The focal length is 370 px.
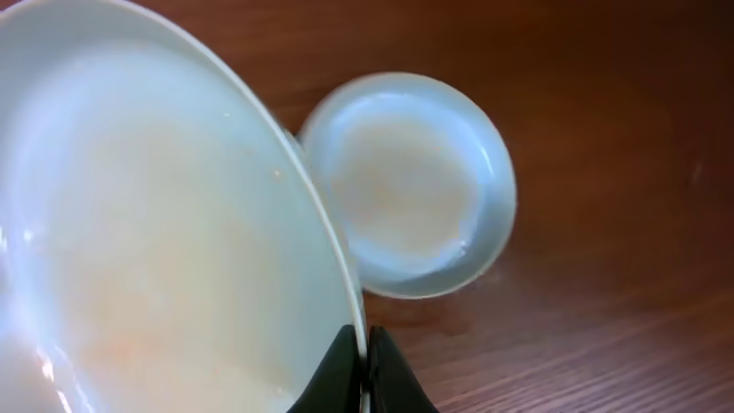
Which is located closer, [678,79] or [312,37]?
[312,37]

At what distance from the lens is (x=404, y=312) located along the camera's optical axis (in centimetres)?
30.1

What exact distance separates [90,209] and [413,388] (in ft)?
0.39

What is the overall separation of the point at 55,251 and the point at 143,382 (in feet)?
0.19

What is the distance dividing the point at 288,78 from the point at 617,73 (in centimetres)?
32.5

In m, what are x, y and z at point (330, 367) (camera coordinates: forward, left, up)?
(0.069, 0.006, -0.030)

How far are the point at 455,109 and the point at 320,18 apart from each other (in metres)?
0.15

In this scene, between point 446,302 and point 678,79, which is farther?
point 678,79

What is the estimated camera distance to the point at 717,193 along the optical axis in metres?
0.36

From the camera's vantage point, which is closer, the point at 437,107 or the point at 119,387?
the point at 119,387

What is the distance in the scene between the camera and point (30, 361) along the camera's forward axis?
0.463ft

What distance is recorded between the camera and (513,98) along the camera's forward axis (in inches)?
13.69

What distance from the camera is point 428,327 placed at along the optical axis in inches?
11.87

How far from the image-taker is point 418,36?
343 mm

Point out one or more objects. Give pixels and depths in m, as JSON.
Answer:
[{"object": "pale mint-white plate", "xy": [150, 252], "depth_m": 0.120}]

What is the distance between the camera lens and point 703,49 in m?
0.39

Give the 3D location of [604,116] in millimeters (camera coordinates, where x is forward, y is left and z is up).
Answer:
(360, -235, 86)

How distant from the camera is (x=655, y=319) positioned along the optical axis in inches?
13.11
